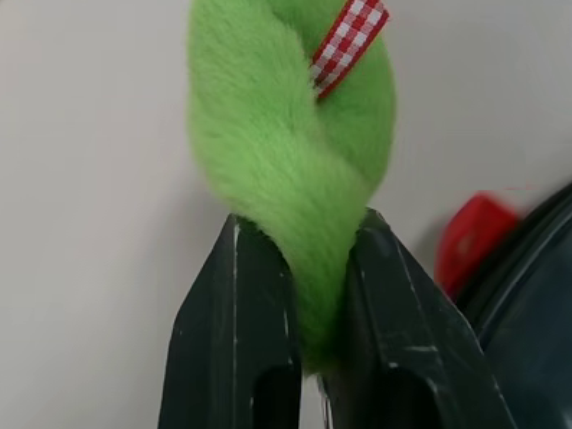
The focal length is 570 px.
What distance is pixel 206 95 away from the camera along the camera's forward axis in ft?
0.273

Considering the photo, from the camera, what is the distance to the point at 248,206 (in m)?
0.075

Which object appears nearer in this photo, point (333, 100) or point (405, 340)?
point (405, 340)

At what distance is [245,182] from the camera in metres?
0.076

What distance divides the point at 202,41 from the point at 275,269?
4.0 centimetres

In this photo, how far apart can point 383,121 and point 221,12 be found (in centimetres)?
3.3

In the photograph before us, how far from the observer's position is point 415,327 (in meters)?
0.069

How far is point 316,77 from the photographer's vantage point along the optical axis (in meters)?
0.091

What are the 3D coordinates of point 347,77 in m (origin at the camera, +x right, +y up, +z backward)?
(0.010, 0.023, -0.094)

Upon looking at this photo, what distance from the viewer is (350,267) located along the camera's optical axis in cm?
7.4

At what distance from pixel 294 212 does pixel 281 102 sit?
1.6cm

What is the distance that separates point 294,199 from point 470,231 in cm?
9.9

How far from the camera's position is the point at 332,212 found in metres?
0.074

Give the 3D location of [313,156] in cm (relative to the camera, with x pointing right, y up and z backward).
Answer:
(0.4, 0.8, -7.7)

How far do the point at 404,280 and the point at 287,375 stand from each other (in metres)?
0.020

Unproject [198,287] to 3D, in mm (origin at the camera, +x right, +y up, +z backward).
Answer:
(-11, -9, -72)

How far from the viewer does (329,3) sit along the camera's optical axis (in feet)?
0.304

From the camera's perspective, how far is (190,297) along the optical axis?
7.2 centimetres
